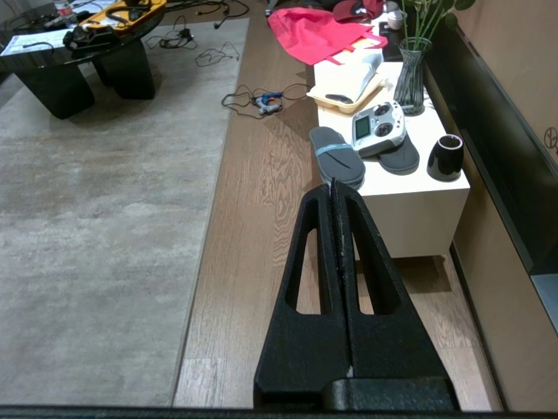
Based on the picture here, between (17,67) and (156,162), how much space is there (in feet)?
2.558

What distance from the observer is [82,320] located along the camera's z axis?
129.2 cm

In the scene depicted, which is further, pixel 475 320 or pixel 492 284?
pixel 475 320

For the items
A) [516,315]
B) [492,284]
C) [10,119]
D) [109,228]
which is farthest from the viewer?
[10,119]

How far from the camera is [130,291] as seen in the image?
1345mm

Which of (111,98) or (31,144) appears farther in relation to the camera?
(111,98)

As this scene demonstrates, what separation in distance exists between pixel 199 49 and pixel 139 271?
1808mm

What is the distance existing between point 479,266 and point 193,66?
2.120 m

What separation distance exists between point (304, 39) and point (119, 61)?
109.5 cm

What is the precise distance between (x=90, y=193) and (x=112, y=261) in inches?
17.63

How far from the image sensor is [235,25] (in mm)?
2826

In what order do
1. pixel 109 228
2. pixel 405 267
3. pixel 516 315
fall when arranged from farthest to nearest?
pixel 109 228
pixel 405 267
pixel 516 315

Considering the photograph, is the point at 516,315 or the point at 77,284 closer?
the point at 516,315

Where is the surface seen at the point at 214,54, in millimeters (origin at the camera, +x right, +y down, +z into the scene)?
(-438, -1052, 2531)

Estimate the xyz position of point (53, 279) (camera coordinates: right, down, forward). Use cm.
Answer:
(-84.5, 25.8, 142.6)

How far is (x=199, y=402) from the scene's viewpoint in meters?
1.060

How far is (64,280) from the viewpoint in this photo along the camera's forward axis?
1.415 meters

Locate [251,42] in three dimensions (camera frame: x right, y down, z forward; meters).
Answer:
(-0.193, -1.166, 2.599)

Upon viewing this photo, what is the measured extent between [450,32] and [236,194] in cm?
100.2

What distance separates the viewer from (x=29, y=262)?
1.493 m

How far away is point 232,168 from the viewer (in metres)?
1.734

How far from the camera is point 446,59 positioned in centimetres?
123.3

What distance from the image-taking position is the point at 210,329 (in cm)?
121.5
